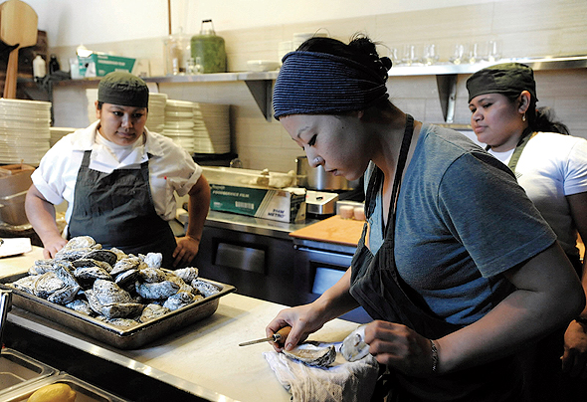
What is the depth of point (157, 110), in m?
3.422
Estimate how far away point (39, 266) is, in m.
1.500
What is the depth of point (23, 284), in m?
1.444
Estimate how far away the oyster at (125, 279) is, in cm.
137.3
